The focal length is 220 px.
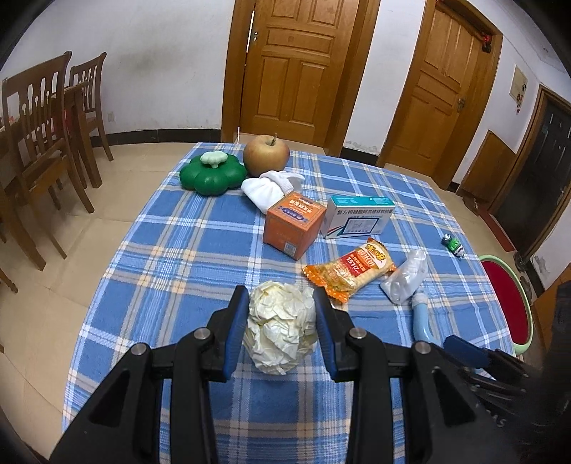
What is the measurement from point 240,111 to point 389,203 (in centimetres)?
186.1

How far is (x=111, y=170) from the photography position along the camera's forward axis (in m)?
1.23

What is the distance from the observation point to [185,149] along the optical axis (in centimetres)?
152.1

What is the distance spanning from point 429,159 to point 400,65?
1.14 metres

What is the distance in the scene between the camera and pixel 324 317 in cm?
8.8

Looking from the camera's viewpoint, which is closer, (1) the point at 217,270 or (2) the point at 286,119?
(1) the point at 217,270

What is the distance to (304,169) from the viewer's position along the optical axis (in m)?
0.37

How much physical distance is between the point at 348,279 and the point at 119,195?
55.42 inches

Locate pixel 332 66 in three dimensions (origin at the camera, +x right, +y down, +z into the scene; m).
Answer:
(0.394, -1.346, 1.327)

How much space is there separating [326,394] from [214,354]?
119 millimetres

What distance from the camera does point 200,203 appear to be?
0.27 metres

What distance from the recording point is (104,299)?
0.15 meters

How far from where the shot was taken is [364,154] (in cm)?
169.6

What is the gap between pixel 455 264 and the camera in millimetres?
261

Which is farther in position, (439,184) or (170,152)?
(439,184)

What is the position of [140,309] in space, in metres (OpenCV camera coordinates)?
(-0.125, 0.064, 0.155)

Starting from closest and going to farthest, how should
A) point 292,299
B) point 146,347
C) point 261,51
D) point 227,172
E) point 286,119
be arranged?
point 146,347
point 292,299
point 227,172
point 261,51
point 286,119

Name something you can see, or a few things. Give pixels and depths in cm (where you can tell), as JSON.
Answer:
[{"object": "clear plastic bag", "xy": [407, 277]}, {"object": "orange snack wrapper", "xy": [352, 271], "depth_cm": 20.0}, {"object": "crumpled cream paper ball", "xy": [280, 325], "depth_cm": 10.1}]
